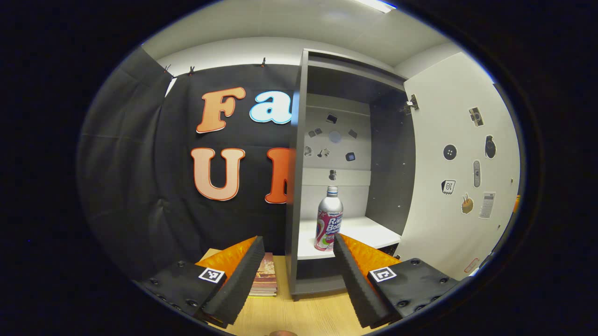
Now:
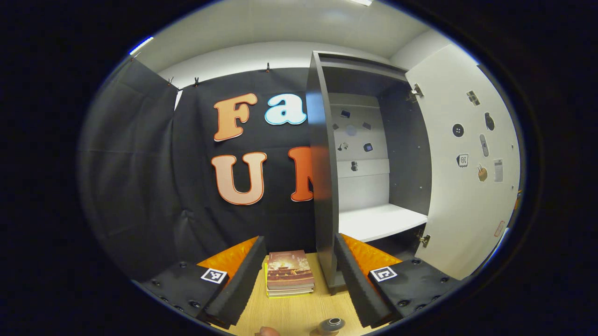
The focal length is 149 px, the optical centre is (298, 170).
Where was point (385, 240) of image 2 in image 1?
hidden
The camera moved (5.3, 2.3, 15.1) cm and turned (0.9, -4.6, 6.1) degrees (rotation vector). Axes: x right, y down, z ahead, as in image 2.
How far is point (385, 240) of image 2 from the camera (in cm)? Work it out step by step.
Match in image 1: hidden, so can't triangulate
Depth ~ 14.4 cm
